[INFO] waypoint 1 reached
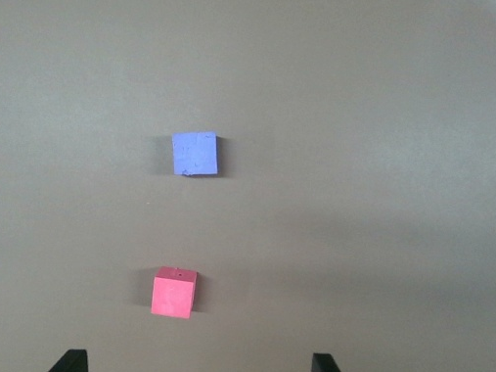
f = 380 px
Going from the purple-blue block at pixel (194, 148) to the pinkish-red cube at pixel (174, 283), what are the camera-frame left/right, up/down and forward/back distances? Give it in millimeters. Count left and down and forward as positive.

(+32, +197, +33)

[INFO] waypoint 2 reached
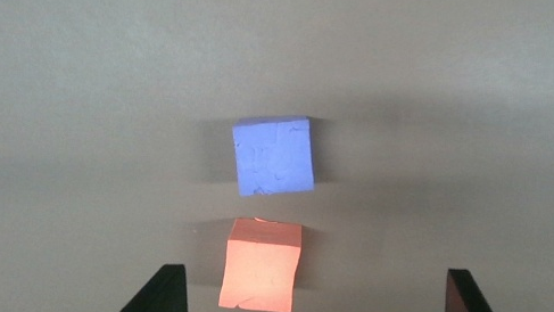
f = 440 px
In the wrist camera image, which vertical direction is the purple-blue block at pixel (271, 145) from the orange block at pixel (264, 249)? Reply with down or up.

up

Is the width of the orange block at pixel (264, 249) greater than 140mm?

no

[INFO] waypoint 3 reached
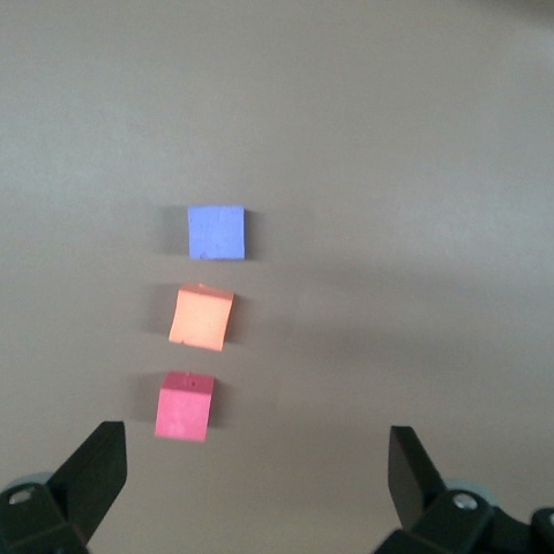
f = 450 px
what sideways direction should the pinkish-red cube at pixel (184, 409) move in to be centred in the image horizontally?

right

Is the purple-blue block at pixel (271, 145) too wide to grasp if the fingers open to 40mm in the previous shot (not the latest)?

yes

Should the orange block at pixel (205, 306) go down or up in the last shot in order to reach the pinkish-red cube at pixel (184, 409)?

down

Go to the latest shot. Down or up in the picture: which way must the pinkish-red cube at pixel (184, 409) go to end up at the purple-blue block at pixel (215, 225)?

up

